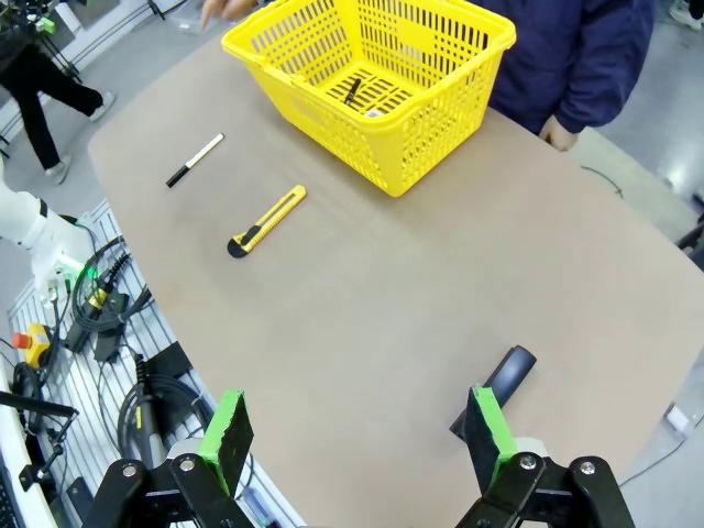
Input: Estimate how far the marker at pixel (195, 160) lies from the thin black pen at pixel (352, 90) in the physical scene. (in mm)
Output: About 304mm.
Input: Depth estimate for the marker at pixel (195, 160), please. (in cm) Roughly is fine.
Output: About 66cm.
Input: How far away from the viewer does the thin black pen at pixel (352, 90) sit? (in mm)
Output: About 644mm.
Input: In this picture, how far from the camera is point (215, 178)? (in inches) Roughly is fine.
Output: About 25in.
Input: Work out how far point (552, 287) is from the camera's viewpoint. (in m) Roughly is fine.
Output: About 0.46m.
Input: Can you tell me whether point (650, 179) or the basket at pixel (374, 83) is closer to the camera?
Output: The basket at pixel (374, 83).
